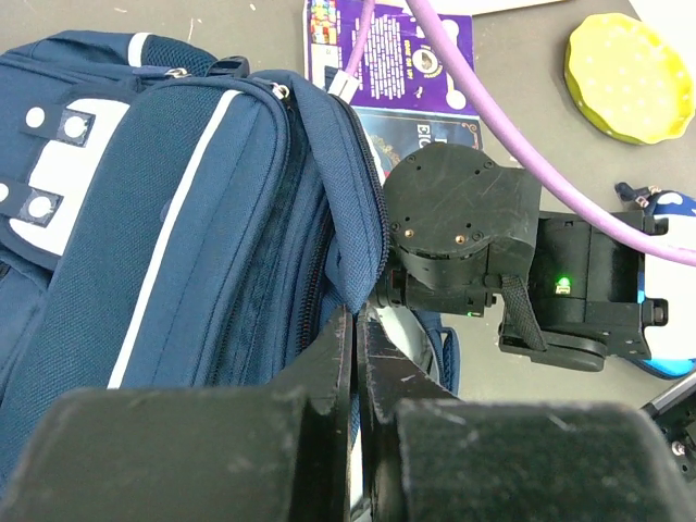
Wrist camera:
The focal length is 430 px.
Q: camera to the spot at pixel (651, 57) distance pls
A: I'd estimate 0.592 m.
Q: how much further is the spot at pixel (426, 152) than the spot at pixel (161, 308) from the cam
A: Around 0.029 m deeper.
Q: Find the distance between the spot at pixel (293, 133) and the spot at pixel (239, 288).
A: The distance is about 0.068 m.
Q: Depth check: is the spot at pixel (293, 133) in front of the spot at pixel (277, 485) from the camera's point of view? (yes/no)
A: No.
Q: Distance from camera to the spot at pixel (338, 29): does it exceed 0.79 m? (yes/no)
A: No.
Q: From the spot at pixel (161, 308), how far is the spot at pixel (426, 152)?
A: That's roughly 0.132 m.
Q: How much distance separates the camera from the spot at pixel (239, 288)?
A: 0.161 m.
